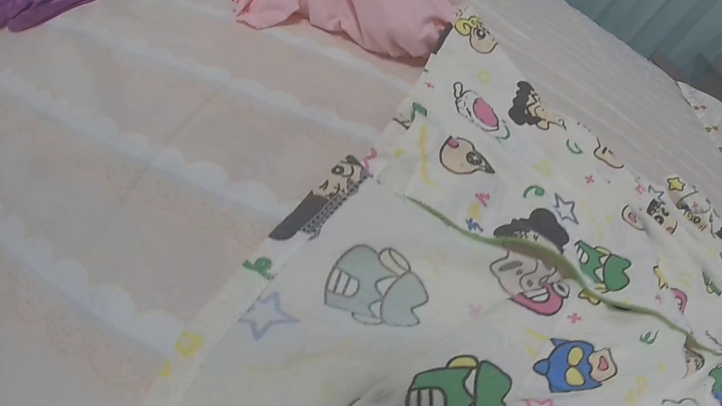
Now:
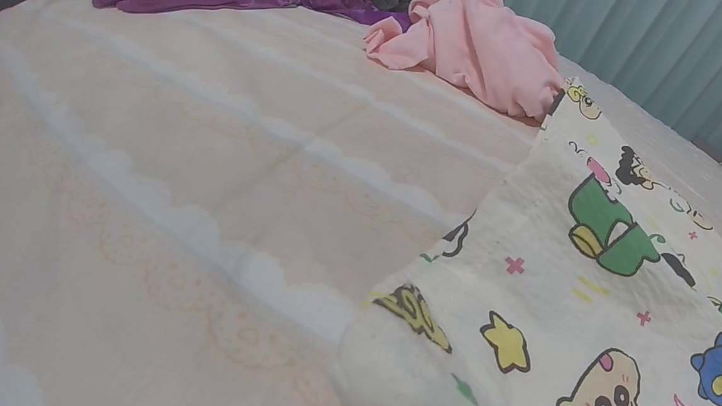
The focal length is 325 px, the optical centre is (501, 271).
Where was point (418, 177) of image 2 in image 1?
[256, 168]
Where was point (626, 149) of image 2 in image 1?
[523, 85]
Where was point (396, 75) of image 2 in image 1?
[264, 35]
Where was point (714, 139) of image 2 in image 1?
[673, 55]
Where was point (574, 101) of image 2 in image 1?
[463, 35]
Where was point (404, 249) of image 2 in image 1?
[232, 256]
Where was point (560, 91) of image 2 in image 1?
[447, 25]
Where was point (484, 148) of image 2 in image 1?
[343, 111]
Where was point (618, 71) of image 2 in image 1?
out of view
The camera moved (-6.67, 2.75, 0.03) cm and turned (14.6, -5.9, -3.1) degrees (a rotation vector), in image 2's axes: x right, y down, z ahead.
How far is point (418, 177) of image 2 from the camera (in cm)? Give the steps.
In image 1: (256, 168)
Lens distortion: too large to triangulate
Depth by eye ~ 16.2 cm
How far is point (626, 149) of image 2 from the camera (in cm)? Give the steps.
In image 1: (523, 85)
Lens distortion: too large to triangulate
Depth by eye ~ 29.3 cm
